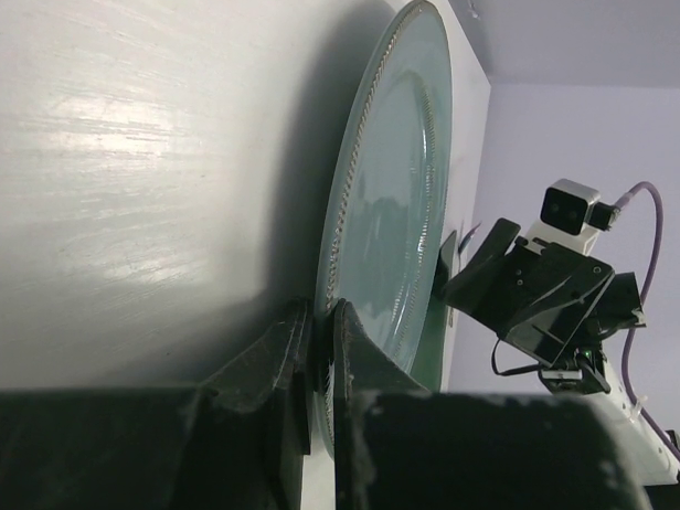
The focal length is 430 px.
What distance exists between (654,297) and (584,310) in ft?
2.233

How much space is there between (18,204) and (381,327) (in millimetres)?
223

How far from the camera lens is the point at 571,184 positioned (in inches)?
15.63

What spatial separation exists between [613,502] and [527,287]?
0.372 metres

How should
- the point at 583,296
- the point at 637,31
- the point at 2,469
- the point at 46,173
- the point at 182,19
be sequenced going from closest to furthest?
the point at 2,469, the point at 46,173, the point at 182,19, the point at 583,296, the point at 637,31

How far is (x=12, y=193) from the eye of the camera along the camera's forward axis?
6.5 centimetres

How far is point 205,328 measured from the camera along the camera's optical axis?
0.379ft

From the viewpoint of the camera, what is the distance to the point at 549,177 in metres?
0.902

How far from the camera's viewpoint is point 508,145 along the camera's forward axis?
92.0 cm

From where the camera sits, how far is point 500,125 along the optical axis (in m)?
0.917

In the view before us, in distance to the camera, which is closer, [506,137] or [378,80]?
[378,80]

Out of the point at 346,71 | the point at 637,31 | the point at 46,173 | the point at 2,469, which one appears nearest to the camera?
the point at 2,469

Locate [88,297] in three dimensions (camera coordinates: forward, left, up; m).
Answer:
(0.081, 0.047, -0.008)

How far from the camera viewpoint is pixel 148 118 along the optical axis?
0.287ft

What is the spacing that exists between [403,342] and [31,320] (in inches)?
10.11

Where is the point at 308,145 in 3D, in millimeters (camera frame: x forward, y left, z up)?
(156, 11, 40)

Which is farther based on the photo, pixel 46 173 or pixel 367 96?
pixel 367 96

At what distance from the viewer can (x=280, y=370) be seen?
0.275ft

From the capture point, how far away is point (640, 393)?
2.960ft

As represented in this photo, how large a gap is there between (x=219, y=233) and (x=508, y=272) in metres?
0.336

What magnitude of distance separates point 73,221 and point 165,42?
0.041m

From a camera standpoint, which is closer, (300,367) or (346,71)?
(300,367)

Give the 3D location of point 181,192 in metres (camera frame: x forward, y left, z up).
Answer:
(0.100, 0.037, 0.014)
